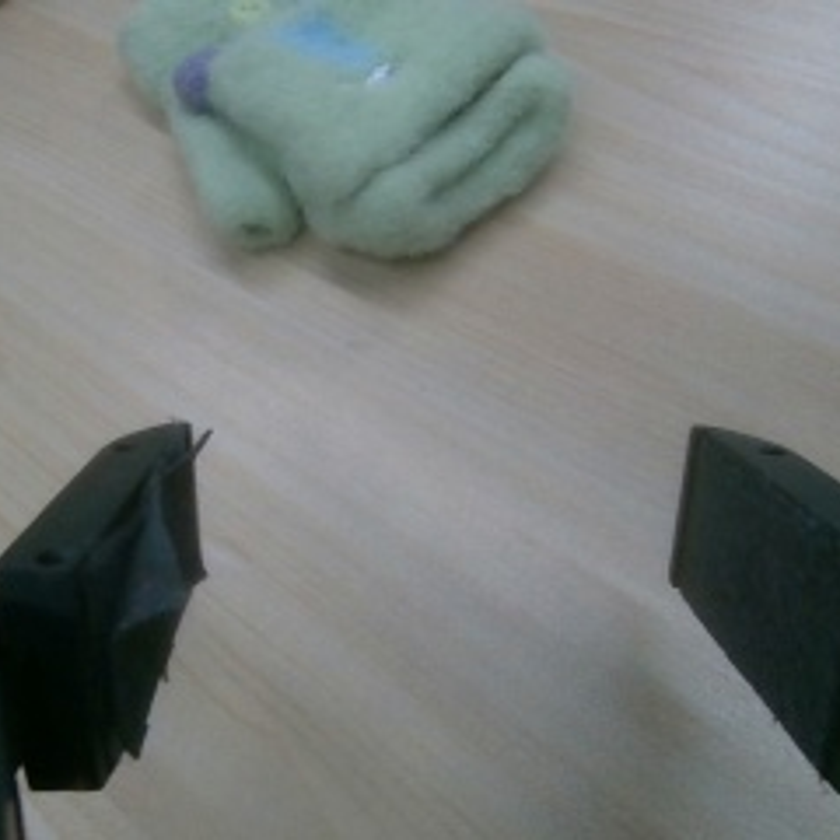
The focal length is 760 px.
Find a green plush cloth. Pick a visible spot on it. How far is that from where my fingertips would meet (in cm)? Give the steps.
Where the fingertips would meet: at (425, 478), depth ≈ 11.2 cm
Green plush cloth: at (386, 103), depth ≈ 15.7 cm
Ahead = object depth − fingertip depth = 15.7 − 11.2 = 4.5 cm
Right of the fingertips ≈ -0.4 cm
Down from the fingertips ≈ -7.4 cm
Total distance = √(ahead² + right² + down²) = √(4.5² + (-0.4)² + (-7.4)²) = 8.7 cm
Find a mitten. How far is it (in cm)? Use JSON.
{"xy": [159, 57], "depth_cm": 19.3}
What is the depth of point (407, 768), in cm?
11.8
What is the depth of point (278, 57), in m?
0.170
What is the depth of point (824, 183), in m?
0.161
